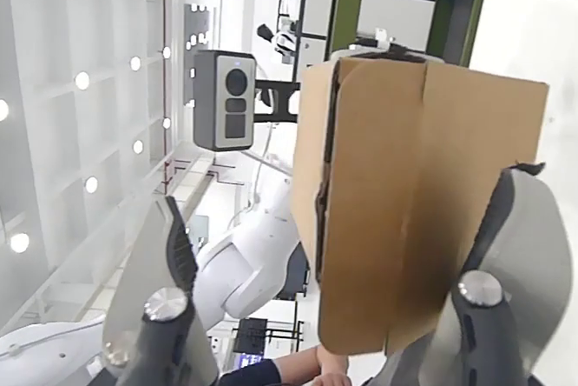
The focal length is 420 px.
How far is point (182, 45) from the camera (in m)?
5.76
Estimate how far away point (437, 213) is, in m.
0.14
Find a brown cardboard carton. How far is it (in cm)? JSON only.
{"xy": [404, 150], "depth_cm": 12.6}
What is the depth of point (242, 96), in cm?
27.8
